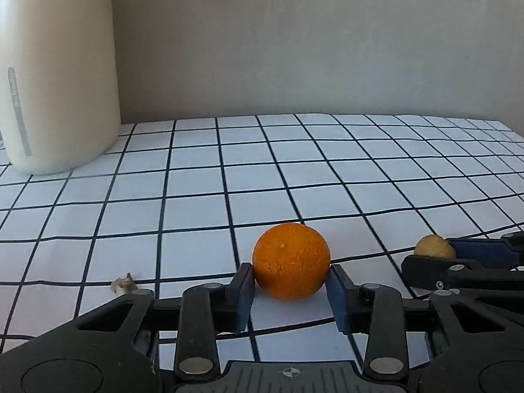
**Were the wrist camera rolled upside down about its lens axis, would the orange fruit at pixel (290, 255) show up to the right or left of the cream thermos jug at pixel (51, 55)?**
left

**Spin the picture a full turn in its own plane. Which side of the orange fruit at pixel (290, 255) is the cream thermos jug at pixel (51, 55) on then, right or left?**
left

